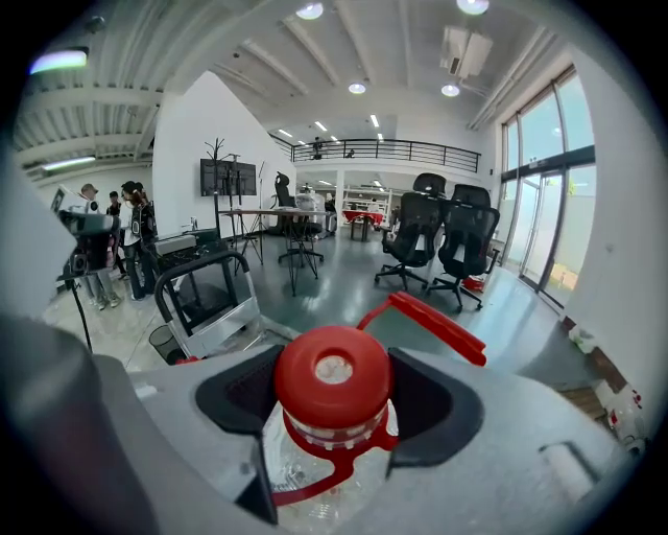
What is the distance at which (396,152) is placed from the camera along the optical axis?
492.4 cm

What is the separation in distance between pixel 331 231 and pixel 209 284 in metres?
3.470

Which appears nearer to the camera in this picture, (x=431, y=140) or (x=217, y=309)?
(x=217, y=309)

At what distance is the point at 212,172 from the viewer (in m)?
2.157

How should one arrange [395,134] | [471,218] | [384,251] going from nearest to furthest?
[471,218] → [384,251] → [395,134]

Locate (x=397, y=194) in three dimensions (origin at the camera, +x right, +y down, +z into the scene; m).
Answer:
(2.572, -3.207, 6.126)

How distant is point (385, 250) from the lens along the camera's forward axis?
1731 mm

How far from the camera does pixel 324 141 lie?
18.132 feet

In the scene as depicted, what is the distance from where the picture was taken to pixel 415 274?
1.990 m

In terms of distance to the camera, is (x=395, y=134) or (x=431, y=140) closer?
(x=431, y=140)

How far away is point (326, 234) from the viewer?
13.505 feet

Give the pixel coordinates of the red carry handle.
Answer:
[437,321]

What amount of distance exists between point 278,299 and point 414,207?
1.488 meters

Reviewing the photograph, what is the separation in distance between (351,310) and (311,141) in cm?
765.3

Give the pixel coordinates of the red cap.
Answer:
(331, 378)

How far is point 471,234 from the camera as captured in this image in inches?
43.16

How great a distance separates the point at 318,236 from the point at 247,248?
1.655m

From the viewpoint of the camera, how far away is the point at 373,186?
6687 millimetres

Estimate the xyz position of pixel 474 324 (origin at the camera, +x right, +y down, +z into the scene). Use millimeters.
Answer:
(1261, 499, 1133)
